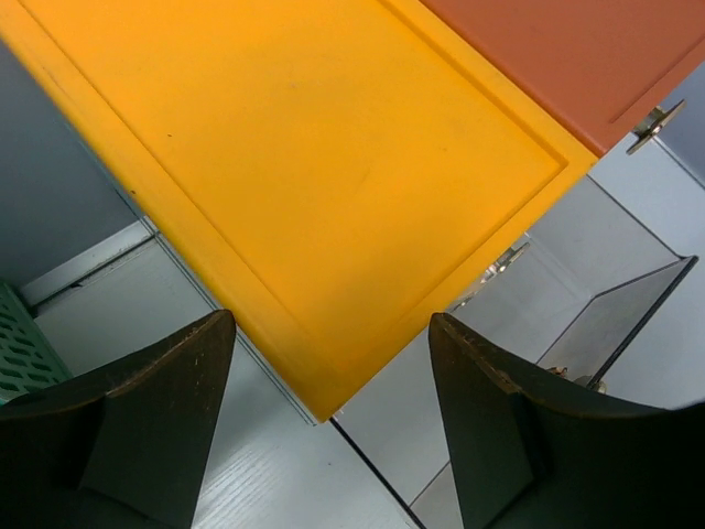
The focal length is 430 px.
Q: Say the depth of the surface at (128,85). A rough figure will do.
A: 17 cm
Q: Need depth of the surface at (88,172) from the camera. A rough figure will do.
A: 32 cm
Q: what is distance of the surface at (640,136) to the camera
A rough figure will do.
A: 26 cm
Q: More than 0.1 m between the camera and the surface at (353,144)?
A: yep
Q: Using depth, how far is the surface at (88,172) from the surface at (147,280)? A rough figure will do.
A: 10 cm
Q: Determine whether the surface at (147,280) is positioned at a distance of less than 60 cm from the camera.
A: yep
